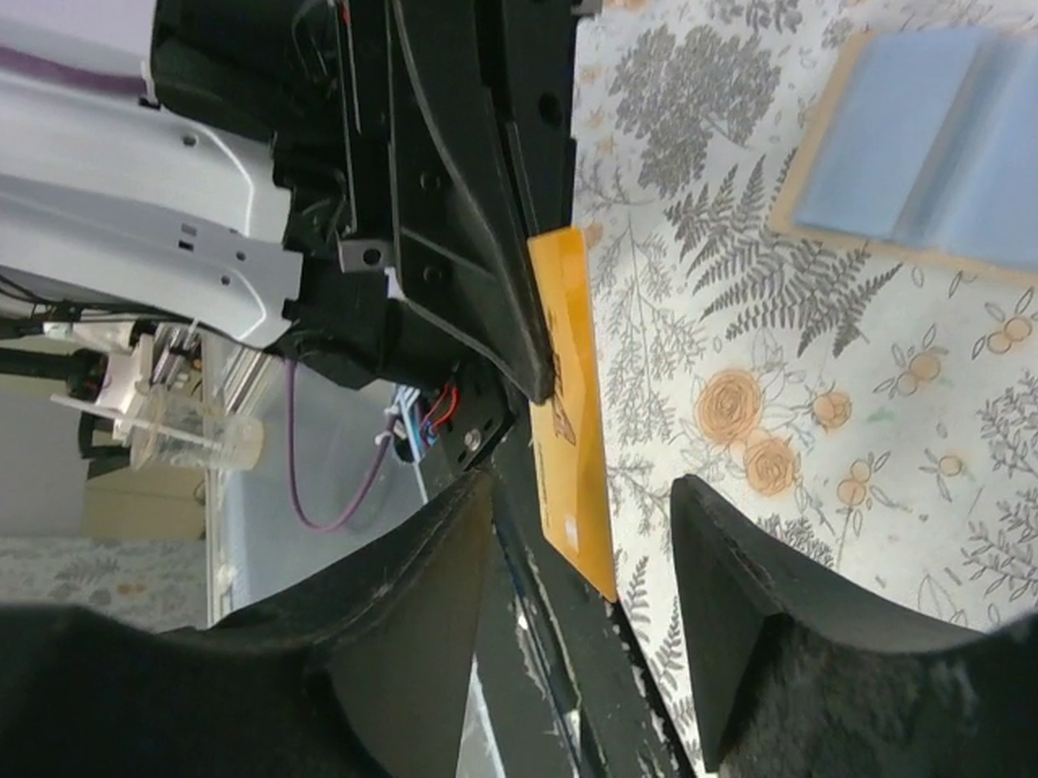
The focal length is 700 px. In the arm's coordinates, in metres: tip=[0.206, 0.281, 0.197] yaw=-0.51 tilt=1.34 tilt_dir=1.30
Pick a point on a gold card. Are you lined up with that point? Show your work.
Gold card: pixel (565, 420)
Where the gripper would land, going straight down: (936, 561)
Gap right in the picture ≈ -0.016 m
Gap up in the picture ≈ 0.021 m
Picture right, in the arm's axes = (cos(yaw), sin(yaw)) = (cos(-0.51), sin(-0.51)) = (0.873, -0.488)
Picture up, in the arm's axes = (-sin(yaw), cos(yaw)) = (0.488, 0.873)
Move = gap right * picture right + gap up * picture up = -0.016 * (0.873, -0.488) + 0.021 * (0.488, 0.873) = (-0.004, 0.026) m
Goal = tip + move = (0.206, 0.281) + (-0.004, 0.026) = (0.202, 0.307) m
Length of the move = sqrt((-0.004)^2 + 0.026^2) = 0.026 m
Lined up (within 0.02 m)? 0.026 >= 0.02, so no
